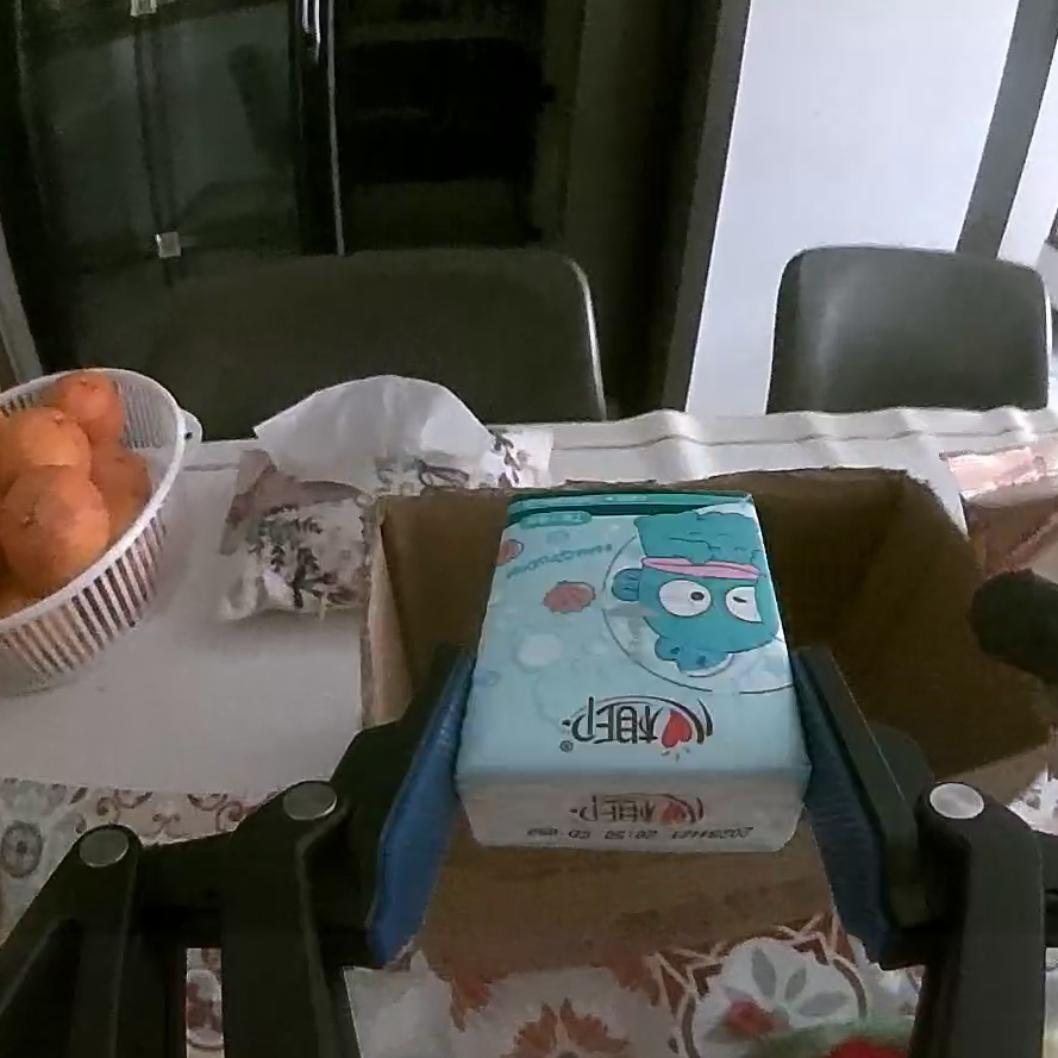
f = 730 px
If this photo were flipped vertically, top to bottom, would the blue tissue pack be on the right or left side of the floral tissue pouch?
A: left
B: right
B: right
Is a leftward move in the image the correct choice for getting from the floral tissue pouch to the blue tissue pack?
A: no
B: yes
A: no
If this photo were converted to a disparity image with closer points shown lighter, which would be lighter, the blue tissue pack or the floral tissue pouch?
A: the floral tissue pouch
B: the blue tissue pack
B: the blue tissue pack
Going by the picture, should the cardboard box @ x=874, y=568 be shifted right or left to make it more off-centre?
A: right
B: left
A: right
